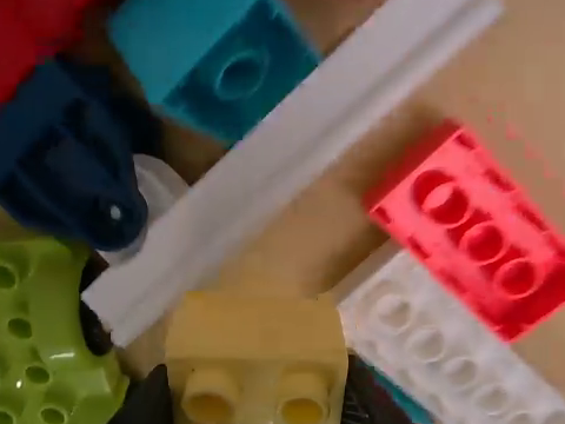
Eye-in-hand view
(1) How about the red block at (478,233), does it exceed 0.015 m across? True or false?
Solution: True.
(2) Estimate how far from the lens the white bar at (301,145) is.
Solution: The white bar at (301,145) sits about 0.093 m away.
(3) Which has the larger distance to the camera, the teal block at (220,51) or the white block at (454,358)?
Solution: The white block is more distant.
